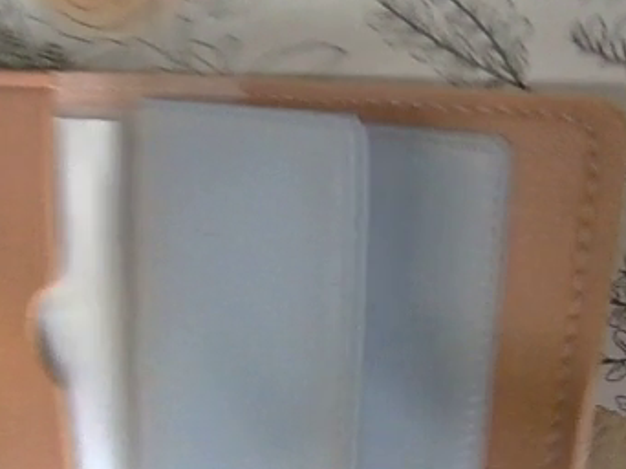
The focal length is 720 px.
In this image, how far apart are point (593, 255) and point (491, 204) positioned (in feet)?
0.05

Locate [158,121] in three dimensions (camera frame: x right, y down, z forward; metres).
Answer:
(-0.027, -0.020, 0.124)

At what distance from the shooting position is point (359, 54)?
0.382ft

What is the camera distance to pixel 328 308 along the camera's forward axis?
0.12m

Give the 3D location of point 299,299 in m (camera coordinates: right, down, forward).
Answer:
(-0.002, 0.011, 0.118)

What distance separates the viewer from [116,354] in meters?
0.14

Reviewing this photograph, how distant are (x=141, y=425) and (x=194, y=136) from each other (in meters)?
0.06

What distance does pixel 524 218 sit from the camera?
110 mm

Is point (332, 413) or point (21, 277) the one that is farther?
point (21, 277)

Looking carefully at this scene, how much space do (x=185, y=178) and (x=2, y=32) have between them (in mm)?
60

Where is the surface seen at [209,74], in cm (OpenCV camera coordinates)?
(-1.9, -2.9, 12.9)

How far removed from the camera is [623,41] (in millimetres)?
101

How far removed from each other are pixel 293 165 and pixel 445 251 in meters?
0.03

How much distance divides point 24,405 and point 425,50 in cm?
11.2

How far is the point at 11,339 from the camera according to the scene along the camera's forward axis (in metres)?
0.15

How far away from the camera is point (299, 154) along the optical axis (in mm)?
113

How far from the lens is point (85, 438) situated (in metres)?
0.15

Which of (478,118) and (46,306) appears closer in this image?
(478,118)

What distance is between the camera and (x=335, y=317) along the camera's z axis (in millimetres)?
117

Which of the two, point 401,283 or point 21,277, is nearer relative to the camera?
point 401,283

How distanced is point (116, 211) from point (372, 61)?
0.179 ft
